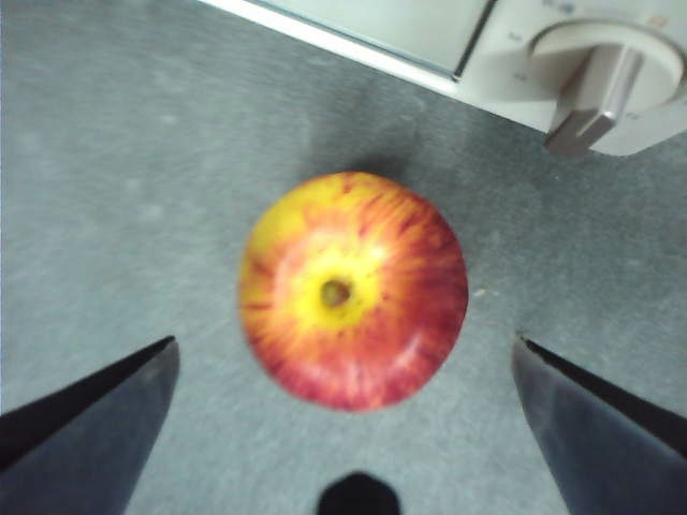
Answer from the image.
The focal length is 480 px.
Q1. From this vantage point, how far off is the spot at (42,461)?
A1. Close to 3.0 inches.

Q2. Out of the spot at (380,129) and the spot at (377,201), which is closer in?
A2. the spot at (377,201)

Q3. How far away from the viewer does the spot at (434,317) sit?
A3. 5.3 inches or so.

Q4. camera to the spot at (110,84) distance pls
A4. The spot at (110,84) sits about 7.8 inches away.

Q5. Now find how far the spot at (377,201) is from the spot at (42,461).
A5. I'd say 3.8 inches.

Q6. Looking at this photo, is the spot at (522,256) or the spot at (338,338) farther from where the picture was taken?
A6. The spot at (522,256) is farther.

